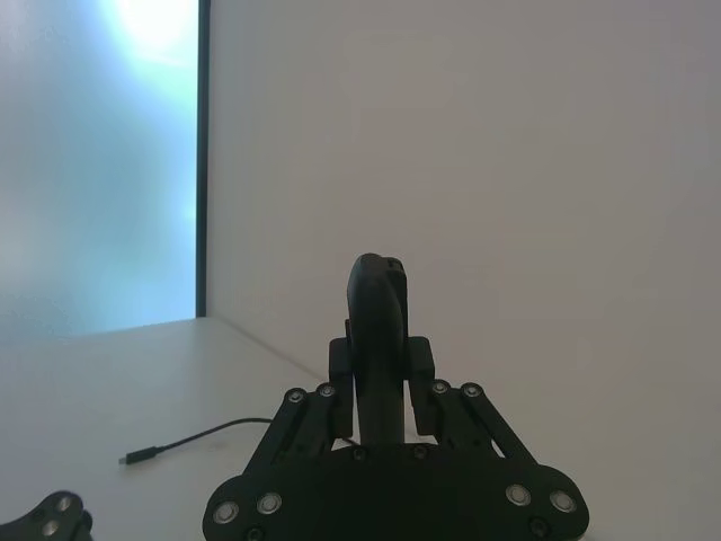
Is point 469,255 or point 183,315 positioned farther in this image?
point 183,315

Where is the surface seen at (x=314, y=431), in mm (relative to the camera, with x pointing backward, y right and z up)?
(-133, -14, -48)

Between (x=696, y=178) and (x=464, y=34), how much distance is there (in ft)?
0.888

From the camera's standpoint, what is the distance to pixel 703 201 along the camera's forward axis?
33.8 cm

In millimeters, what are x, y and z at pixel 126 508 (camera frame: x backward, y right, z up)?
(-406, -219, -221)

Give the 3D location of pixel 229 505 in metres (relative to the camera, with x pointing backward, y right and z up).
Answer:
(-0.098, -0.030, -0.053)

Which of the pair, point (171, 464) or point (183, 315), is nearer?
point (171, 464)

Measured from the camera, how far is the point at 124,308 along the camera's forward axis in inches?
38.04

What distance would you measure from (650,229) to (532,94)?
0.168 metres

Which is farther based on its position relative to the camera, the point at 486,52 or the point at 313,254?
the point at 313,254

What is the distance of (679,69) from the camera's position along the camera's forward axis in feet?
1.114

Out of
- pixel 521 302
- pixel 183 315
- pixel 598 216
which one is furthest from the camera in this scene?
pixel 183 315

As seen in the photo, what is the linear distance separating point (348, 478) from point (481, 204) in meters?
0.415

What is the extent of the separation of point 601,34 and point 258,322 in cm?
70.8

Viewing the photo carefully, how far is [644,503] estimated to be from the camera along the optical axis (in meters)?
0.387

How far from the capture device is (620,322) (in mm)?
388

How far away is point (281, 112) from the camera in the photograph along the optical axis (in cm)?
73.9

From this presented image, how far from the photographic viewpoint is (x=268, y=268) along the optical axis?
81.7 centimetres

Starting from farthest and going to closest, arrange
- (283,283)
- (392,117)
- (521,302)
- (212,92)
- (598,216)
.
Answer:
1. (212,92)
2. (283,283)
3. (392,117)
4. (521,302)
5. (598,216)

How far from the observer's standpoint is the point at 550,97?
415mm

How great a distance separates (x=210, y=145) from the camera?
94.5 cm

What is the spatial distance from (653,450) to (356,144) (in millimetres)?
482

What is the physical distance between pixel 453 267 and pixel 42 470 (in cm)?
48.3
